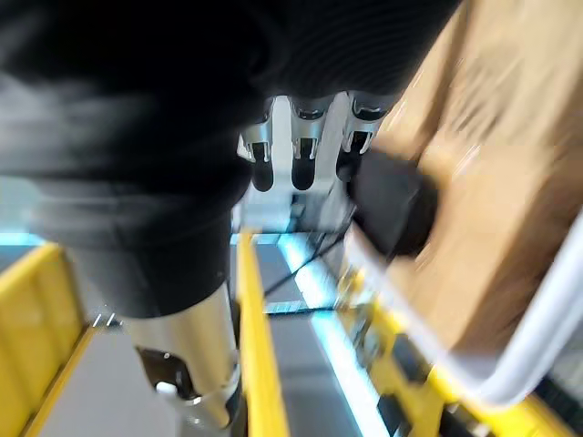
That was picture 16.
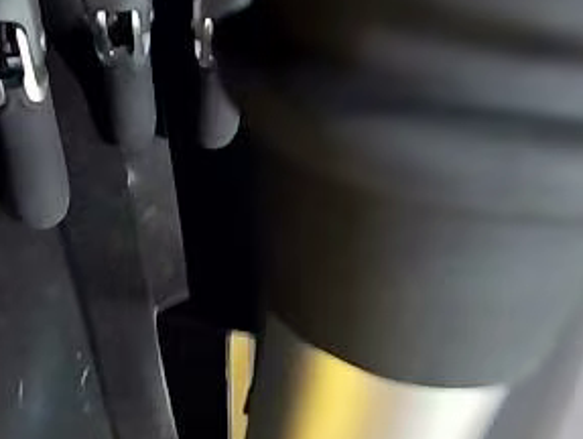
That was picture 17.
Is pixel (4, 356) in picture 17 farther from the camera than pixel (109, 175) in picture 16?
yes

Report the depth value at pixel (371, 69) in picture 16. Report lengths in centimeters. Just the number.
7.0

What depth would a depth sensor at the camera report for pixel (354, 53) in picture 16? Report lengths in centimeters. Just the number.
6.5

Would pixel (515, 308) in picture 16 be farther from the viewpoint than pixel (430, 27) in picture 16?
yes

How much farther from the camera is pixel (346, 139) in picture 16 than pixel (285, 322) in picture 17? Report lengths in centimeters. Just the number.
7.2

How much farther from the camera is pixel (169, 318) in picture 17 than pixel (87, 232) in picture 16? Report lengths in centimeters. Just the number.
10.0

